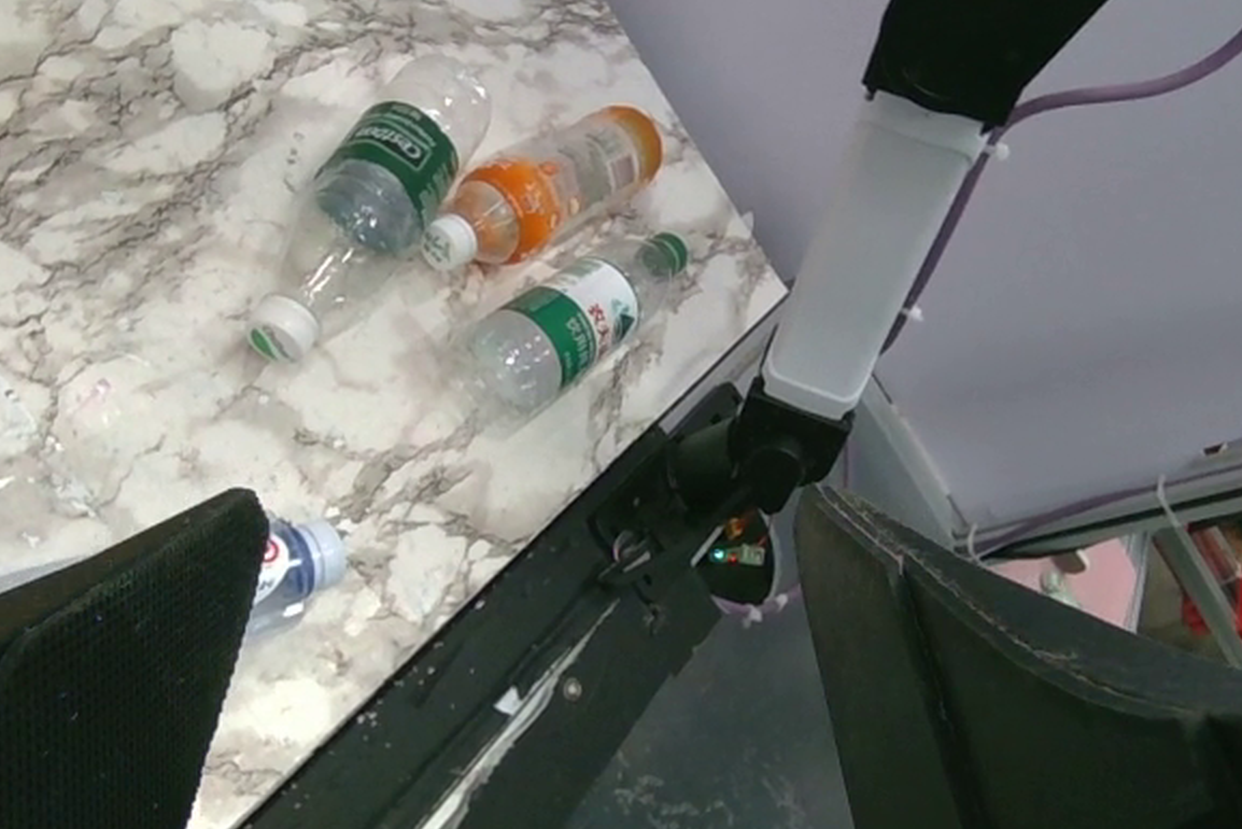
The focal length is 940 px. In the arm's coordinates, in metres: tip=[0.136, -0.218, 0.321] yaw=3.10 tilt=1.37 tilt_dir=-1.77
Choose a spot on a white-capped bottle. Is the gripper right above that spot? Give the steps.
White-capped bottle: at (371, 199)
Where the gripper would land: (57, 699)
Gap right in the picture ≈ 0.087 m
Gap up in the picture ≈ 0.252 m
Picture right, in the arm's axes = (cos(yaw), sin(yaw)) = (cos(3.10), sin(3.10)) = (-0.999, 0.042)
Picture up, in the arm's axes = (-sin(yaw), cos(yaw)) = (-0.042, -0.999)
Move = gap right × picture right + gap up × picture up = 0.087 × (-0.999, 0.042) + 0.252 × (-0.042, -0.999) = (-0.097, -0.248) m
Goal = tip + move = (0.136, -0.218) + (-0.097, -0.248) = (0.039, -0.466) m
Distance to move = √((-0.097)² + (-0.248)²) = 0.266 m
Lined up (within 0.02 m)? 0.266 ≥ 0.02, so no
